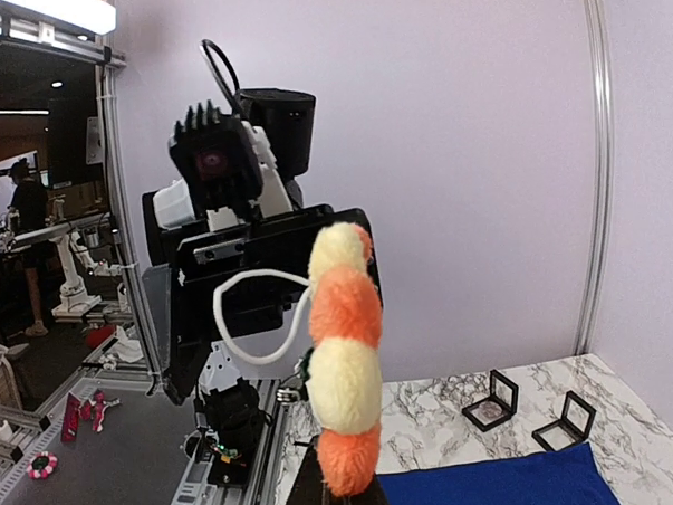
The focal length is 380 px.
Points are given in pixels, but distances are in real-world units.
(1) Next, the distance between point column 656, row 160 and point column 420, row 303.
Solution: 557 millimeters.
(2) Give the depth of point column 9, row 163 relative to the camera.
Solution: 2986 millimeters.
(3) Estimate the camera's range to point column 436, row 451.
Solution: 553 millimeters.
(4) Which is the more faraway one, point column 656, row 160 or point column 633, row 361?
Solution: Point column 633, row 361.
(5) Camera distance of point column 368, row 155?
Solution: 681 millimeters.
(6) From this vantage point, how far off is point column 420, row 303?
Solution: 761 millimeters.
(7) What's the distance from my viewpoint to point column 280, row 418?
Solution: 680 millimeters.
